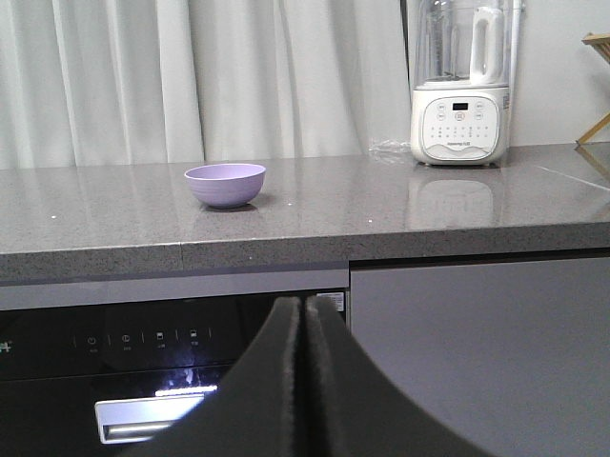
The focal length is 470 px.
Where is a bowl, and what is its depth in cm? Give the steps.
Location: (226, 184)
Opposite edges: (189, 186), (262, 186)
Span in pixels = 262 - 189 = 73 px
Real span ≈ 11.6 cm
Distance = focal length × real span / span in pixels = 470 × 11.6 / 73 = 74.7 cm
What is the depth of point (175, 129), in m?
1.196
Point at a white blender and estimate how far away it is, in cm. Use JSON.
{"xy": [459, 85], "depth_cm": 97.4}
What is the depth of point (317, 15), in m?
1.152
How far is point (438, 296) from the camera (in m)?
0.682
